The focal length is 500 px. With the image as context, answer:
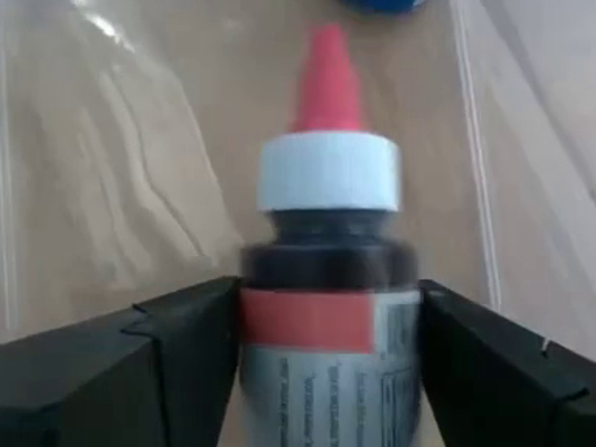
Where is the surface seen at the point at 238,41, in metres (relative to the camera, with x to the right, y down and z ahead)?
(-0.015, -0.047, 0.129)

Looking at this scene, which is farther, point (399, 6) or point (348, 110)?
point (399, 6)

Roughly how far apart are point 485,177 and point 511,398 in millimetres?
68

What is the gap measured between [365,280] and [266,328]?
19 mm

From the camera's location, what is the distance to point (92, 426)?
1.66 inches

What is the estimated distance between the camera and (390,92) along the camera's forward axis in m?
0.127

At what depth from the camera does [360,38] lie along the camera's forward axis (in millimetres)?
128

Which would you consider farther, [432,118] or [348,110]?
[432,118]

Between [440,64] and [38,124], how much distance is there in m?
0.105

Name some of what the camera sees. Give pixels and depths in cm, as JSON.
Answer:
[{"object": "red nozzle", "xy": [325, 79], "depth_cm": 9.6}, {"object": "white collar", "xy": [329, 174], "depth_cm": 9.0}, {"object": "food coloring bottle", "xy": [329, 264], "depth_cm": 8.6}]

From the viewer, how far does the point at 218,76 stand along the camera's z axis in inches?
5.07

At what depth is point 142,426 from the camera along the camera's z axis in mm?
53

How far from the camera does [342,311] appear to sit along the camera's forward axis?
3.35 inches

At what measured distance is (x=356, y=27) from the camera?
0.419 ft

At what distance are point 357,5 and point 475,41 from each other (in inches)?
1.21

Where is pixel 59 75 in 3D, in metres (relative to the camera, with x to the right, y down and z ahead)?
(-0.063, -0.039, 0.131)

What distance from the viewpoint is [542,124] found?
0.124 meters

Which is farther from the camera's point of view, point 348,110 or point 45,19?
point 45,19
